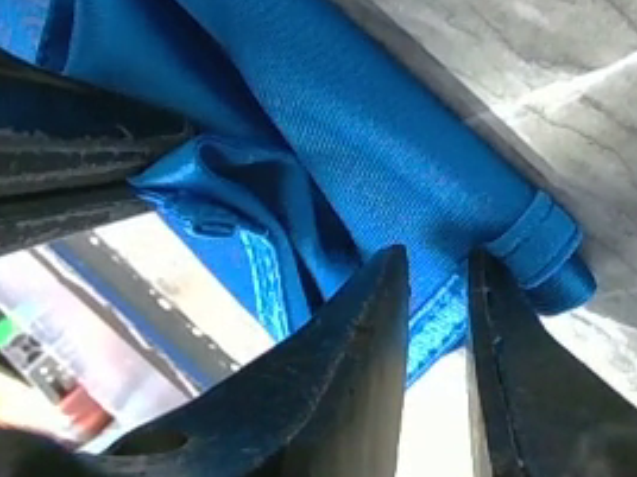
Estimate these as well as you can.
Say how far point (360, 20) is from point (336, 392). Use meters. 0.063
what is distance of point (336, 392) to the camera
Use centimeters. 9.1
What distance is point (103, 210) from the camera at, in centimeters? 15.1
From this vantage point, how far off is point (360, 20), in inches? 5.3
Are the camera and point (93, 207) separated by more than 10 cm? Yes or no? Yes.
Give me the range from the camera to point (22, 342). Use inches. 35.2
